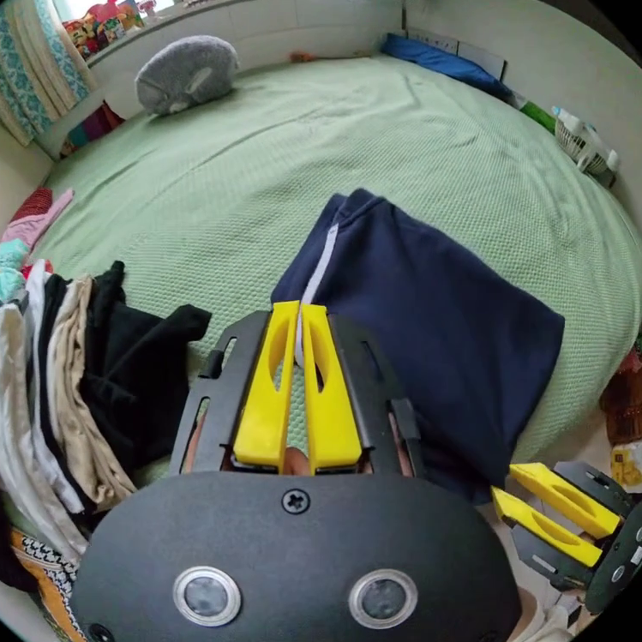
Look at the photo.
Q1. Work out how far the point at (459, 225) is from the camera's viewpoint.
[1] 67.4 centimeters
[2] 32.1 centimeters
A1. 2

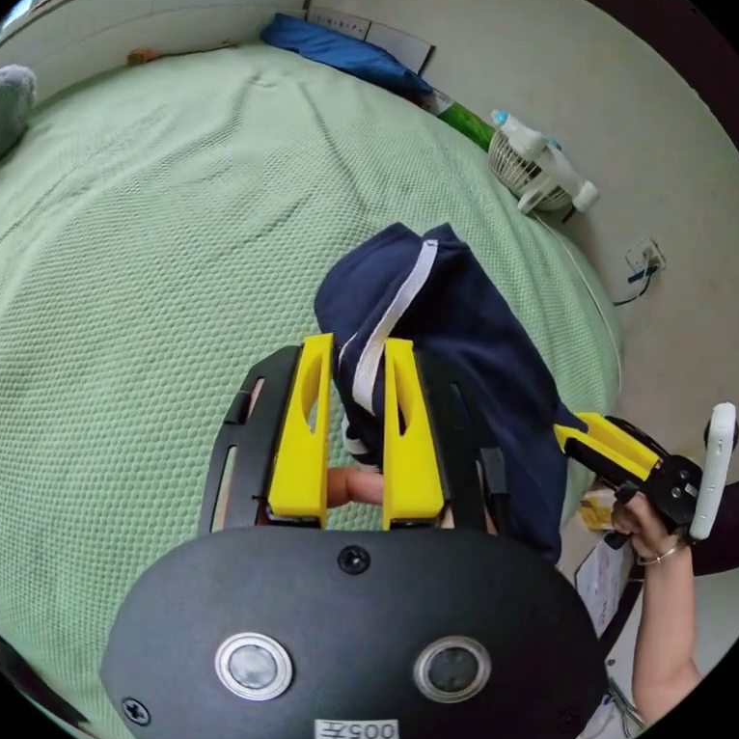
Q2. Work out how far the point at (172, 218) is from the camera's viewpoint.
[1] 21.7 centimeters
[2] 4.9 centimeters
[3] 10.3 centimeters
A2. 1

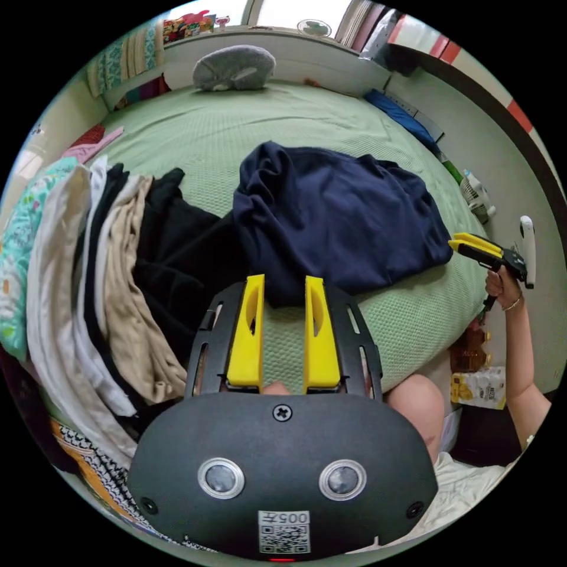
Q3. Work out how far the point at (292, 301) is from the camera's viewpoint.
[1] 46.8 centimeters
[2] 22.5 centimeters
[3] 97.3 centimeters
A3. 2

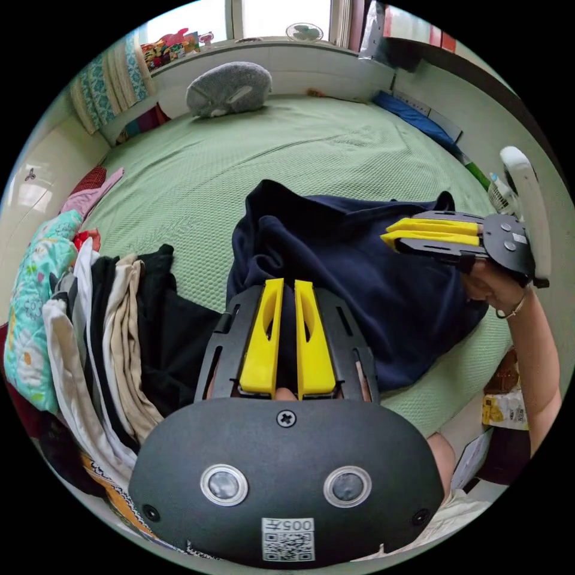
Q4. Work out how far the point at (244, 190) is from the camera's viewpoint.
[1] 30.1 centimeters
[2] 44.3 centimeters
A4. 1

